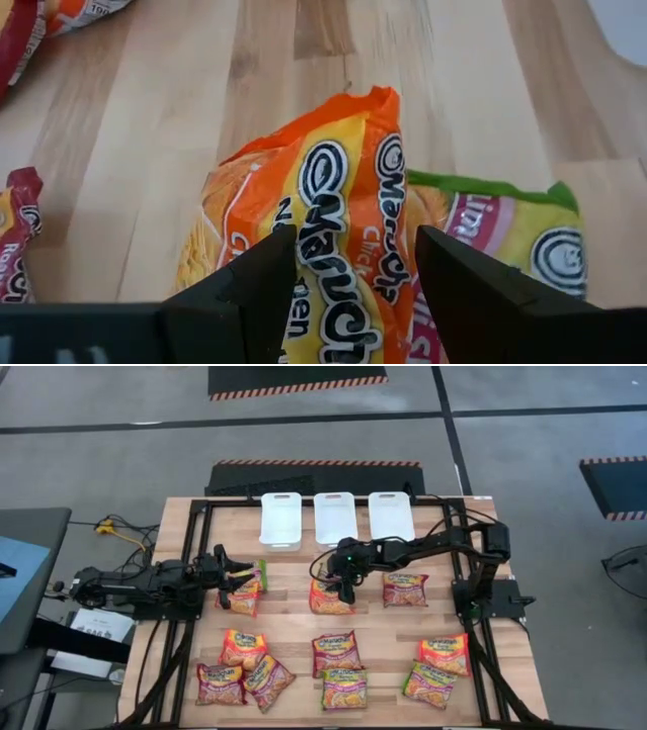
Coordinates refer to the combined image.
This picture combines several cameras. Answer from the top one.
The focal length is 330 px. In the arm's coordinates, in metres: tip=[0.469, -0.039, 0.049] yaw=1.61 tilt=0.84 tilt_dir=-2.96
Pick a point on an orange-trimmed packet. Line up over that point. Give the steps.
Orange-trimmed packet: at (315, 243)
Going straight down, the gripper lands at: (360, 239)
Gap right in the image ≈ -0.014 m
Gap up in the image ≈ -0.002 m
Image right, in the arm's axes = (cos(yaw), sin(yaw)) = (cos(1.61), sin(1.61)) = (-0.039, 0.999)
Image up, in the arm's axes = (-sin(yaw), cos(yaw)) = (-0.999, -0.039)
Move = gap right * image right + gap up * image up = -0.014 * (-0.039, 0.999) + (-0.002) * (-0.999, -0.039) = (0.003, -0.014) m
Target = tip + move = (0.469, -0.039) + (0.003, -0.014) = (0.472, -0.053) m
Distance to move = sqrt(0.003^2 + (-0.014)^2) = 0.014 m
Already lined up (within 0.02 m)? 0.014 < 0.02, so yes
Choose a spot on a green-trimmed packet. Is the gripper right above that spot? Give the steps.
Green-trimmed packet: at (506, 238)
Going straight down, the gripper lands at: (360, 239)
Gap right in the image ≈ 0.053 m
Gap up in the image ≈ 0.004 m
Image right, in the arm's axes = (cos(yaw), sin(yaw)) = (cos(1.61), sin(1.61)) = (-0.039, 0.999)
Image up, in the arm's axes = (-sin(yaw), cos(yaw)) = (-0.999, -0.039)
Move = gap right * image right + gap up * image up = 0.053 * (-0.039, 0.999) + 0.004 * (-0.999, -0.039) = (-0.006, 0.053) m
Target = tip + move = (0.469, -0.039) + (-0.006, 0.053) = (0.463, 0.014) m
Distance to move = sqrt((-0.006)^2 + 0.053^2) = 0.053 m
Lined up (within 0.02 m)? 0.053 >= 0.02, so no
